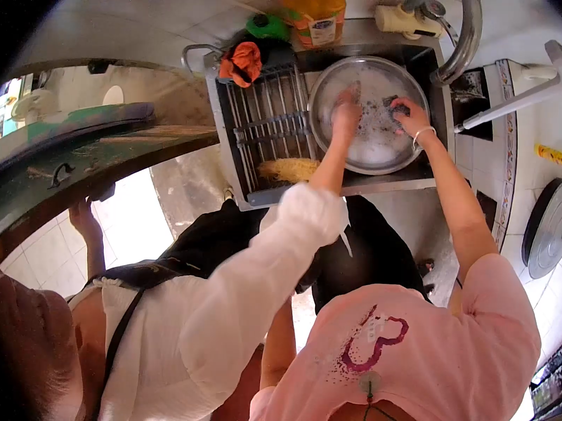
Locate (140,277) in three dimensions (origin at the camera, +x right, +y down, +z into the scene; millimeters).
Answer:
(-223, 99, 274)

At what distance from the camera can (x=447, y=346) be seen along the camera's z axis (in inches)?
5.34

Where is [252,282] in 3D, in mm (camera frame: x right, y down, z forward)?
(-34, 82, 238)

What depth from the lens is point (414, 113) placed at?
374mm

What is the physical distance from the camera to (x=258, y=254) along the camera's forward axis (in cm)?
28.2

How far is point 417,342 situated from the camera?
16.6 cm

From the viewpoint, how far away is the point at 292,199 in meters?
0.330

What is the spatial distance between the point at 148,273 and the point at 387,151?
0.653m

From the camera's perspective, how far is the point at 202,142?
0.728m

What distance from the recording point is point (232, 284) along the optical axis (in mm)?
232

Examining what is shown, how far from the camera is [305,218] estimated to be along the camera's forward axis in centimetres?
31.0

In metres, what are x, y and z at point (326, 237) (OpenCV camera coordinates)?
(0.069, 0.040, 0.322)

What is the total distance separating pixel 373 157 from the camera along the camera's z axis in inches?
22.61
